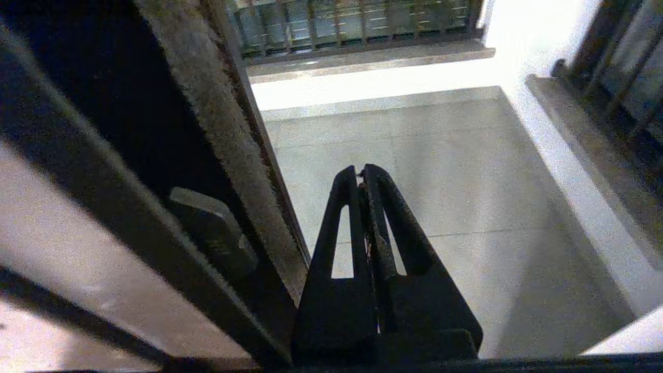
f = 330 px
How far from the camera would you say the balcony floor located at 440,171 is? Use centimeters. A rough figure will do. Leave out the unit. 138
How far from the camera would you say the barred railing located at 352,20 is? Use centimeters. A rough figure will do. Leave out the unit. 160
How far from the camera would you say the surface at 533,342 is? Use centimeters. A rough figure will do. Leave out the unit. 97
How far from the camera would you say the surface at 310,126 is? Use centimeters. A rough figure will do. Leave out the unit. 165
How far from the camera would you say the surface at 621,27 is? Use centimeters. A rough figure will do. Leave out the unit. 98
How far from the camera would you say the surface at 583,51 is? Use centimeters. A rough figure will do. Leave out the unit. 112
